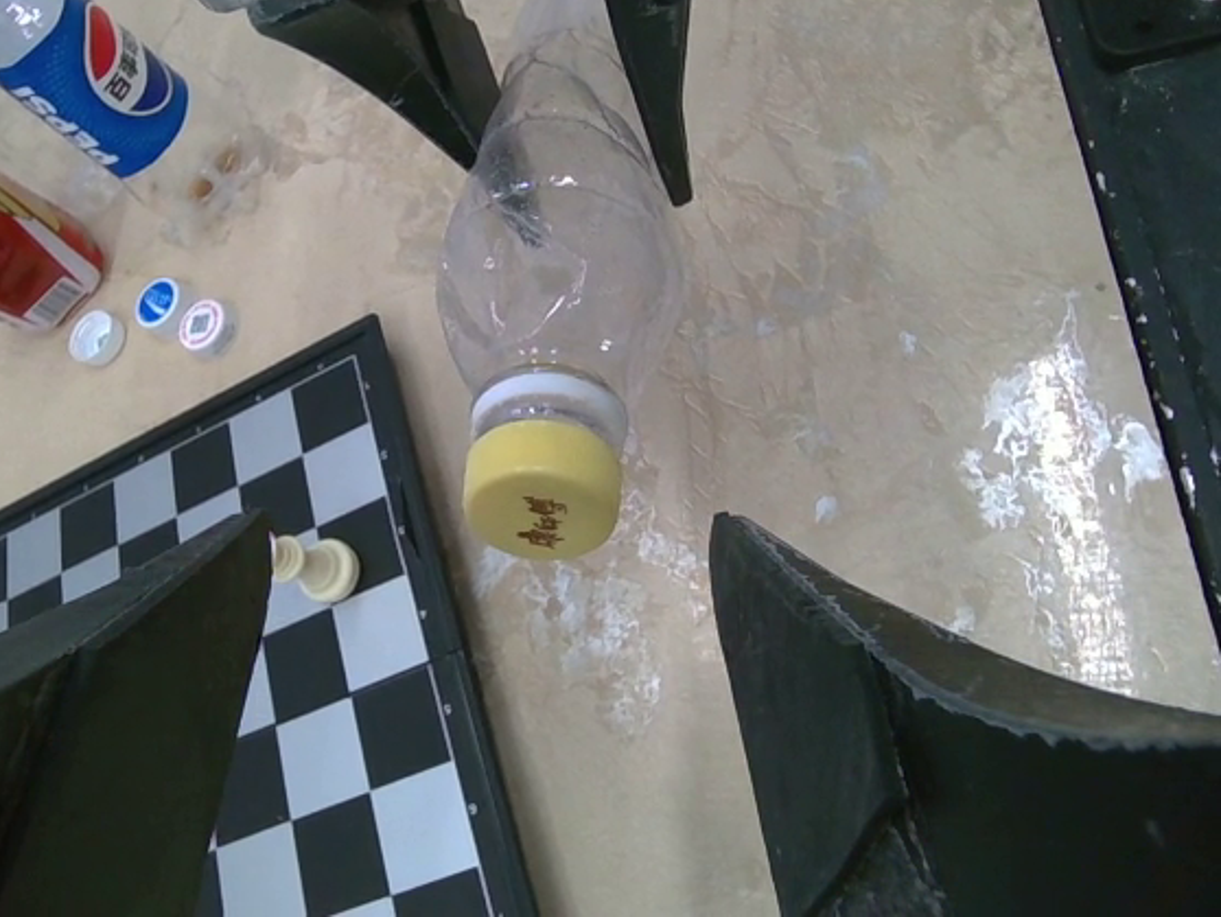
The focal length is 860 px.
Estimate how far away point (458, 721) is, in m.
0.311
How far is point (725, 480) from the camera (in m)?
0.326
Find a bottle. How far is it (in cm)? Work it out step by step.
Location: (561, 261)
Edges: (440, 264), (679, 264)
Span in the image = 679 - 440 = 239 px
Real span ≈ 5.3 cm
Depth = focal length * real span / span in the image = 860 * 5.3 / 239 = 19.1 cm
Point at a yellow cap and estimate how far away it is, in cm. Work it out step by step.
Location: (543, 484)
Edges: (464, 490), (620, 490)
Span in the image = 620 - 464 = 156 px
Real span ≈ 2.9 cm
Depth = focal length * real span / span in the image = 860 * 2.9 / 156 = 16.0 cm
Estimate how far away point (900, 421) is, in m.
0.310
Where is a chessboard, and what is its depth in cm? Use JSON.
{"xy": [362, 808], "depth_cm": 31.3}
